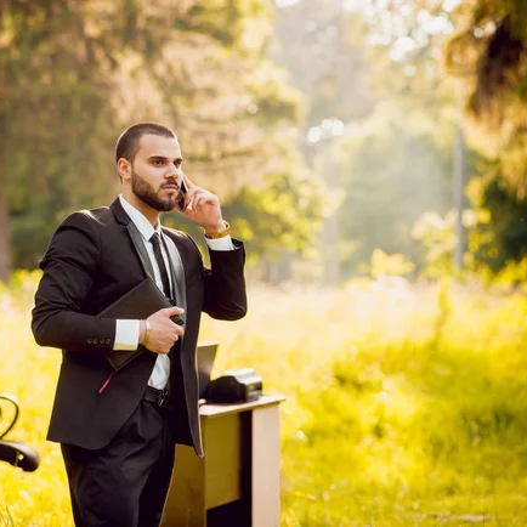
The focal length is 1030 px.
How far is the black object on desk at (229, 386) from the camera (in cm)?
518.0
